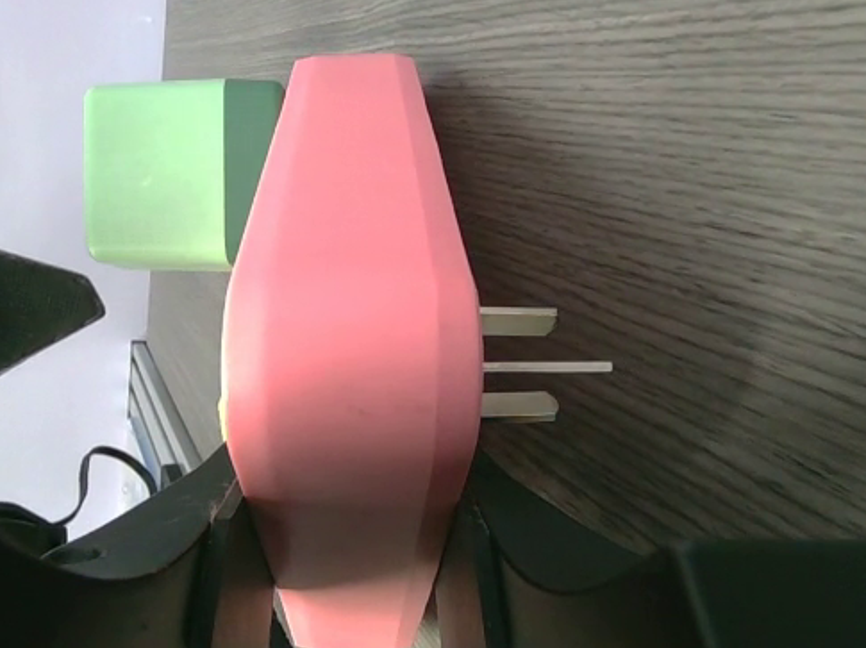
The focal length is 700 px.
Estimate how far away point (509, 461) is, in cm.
15.5
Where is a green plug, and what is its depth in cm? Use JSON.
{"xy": [163, 170], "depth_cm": 15.6}
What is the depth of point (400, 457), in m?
0.09
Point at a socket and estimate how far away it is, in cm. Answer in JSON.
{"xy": [350, 372], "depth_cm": 8.4}
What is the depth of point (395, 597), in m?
0.12
